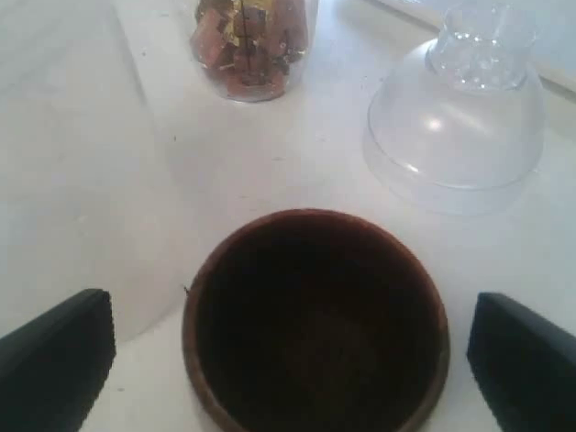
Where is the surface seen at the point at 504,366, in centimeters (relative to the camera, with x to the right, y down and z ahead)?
(4.9, 3.4, 10.5)

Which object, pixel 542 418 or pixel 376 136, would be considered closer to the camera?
pixel 542 418

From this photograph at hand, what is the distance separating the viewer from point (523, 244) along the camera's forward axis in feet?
0.678

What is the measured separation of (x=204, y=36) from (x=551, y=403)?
227 mm

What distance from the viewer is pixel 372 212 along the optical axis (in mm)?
218

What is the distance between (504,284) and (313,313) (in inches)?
3.32

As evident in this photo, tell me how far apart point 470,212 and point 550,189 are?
0.046 m

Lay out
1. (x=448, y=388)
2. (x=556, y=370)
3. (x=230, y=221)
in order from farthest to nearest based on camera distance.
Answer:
(x=230, y=221) > (x=448, y=388) > (x=556, y=370)

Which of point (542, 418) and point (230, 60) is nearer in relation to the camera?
point (542, 418)

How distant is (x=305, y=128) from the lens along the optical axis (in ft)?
0.825

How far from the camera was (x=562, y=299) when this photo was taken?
0.191 m

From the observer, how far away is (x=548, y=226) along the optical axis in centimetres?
21.2

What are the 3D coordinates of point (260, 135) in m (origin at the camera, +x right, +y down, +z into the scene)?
(-0.015, -0.045, 0.249)

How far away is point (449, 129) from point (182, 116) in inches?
5.75

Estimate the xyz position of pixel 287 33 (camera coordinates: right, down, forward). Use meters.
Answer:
(0.000, -0.099, 0.242)

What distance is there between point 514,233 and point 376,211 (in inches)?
2.45

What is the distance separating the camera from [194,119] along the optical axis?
25.7 cm

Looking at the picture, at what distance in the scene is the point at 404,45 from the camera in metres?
0.297

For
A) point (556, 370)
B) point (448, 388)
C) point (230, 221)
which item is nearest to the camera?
point (556, 370)

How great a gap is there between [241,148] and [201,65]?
5.8 cm

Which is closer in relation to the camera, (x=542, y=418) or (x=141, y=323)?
(x=542, y=418)

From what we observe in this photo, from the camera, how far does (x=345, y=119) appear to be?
25.6 centimetres

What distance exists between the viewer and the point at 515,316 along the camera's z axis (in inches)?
4.00
